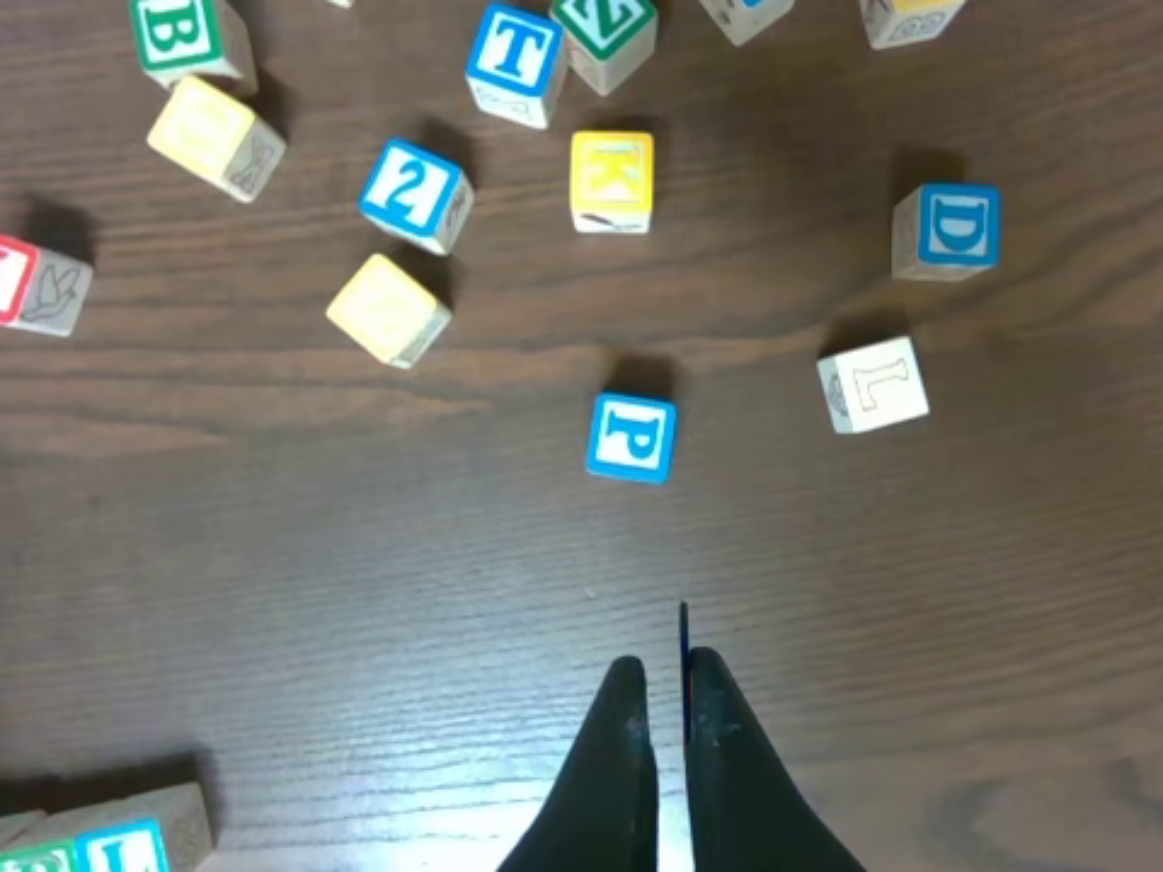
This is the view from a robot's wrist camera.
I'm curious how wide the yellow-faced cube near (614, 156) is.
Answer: Approx. 30 millimeters.
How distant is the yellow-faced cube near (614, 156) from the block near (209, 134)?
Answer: Approx. 148 millimeters.
